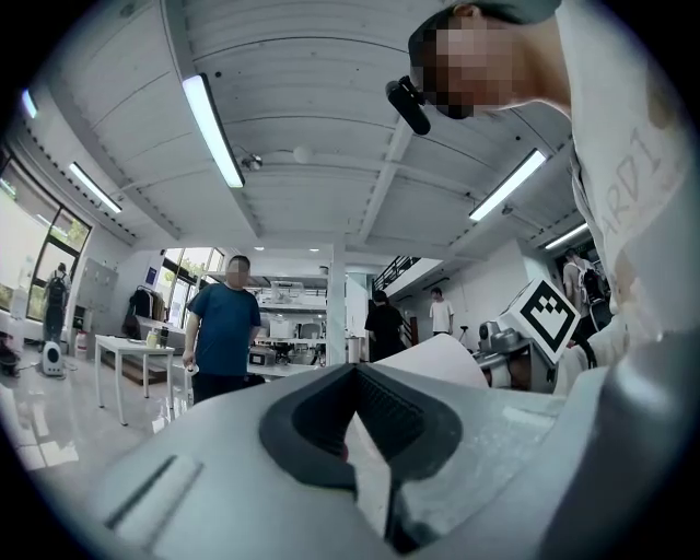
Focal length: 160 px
In this image, the depth of the point at 313,187 is roughly 6.5 ft.
Along the camera's viewing axis, the point at 382,132 is 4.2 ft out.
The picture puts the point at 348,251 at a depth of 10.3 ft.
The range from the camera to the point at 252,303 is 4.3 ft.
